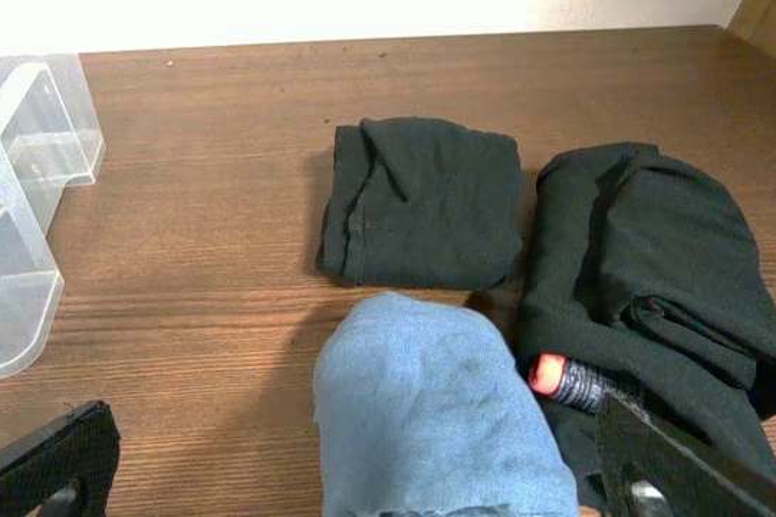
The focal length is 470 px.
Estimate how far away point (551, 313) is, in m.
0.218
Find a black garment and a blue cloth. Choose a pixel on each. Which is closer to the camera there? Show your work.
Black garment: pixel (420, 221), depth ≈ 27.6 cm
Blue cloth: pixel (439, 444), depth ≈ 15.4 cm
Comparison: 15.4 < 27.6
Closer to the camera: blue cloth
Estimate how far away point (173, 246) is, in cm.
32.4
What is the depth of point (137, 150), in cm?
40.8
